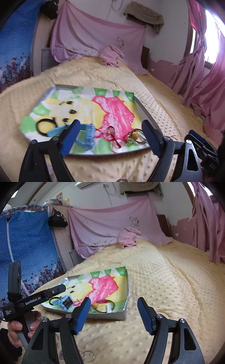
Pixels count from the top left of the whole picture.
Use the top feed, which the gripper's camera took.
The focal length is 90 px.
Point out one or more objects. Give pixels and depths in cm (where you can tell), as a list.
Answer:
- red cord bracelet [113,134]
- blue watch [89,135]: 14.6 cm
- black ring [45,125]
- amber bead [135,135]: 19.7 cm
- metal tray [146,113]: 29.8 cm

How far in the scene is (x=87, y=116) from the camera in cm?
24.2

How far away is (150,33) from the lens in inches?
51.12

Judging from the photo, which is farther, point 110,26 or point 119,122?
point 110,26

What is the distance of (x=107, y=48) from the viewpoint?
44.94 inches

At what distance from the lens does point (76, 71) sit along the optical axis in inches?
21.51

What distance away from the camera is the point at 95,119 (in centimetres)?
24.4

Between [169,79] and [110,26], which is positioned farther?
[110,26]

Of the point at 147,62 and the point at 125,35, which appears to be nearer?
the point at 125,35

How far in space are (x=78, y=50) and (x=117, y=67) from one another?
0.618 meters

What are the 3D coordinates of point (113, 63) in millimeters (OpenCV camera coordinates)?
(25, -408, 967)

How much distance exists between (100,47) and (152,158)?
1.412 m

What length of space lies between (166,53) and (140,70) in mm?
593

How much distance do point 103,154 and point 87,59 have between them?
108.7 centimetres

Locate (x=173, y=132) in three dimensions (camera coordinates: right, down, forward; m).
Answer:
(0.253, 0.140, 0.261)

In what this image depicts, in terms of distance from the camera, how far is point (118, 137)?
0.205 metres

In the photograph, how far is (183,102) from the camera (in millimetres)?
651

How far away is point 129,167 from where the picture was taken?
0.450 feet
